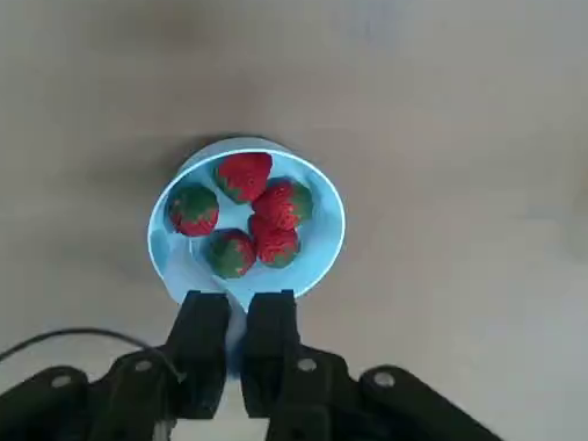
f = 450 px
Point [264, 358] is 19.1 cm above the table.
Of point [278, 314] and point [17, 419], point [17, 419] is higher.
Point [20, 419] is 20.8 cm above the table.
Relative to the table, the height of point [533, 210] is 0.0 cm.
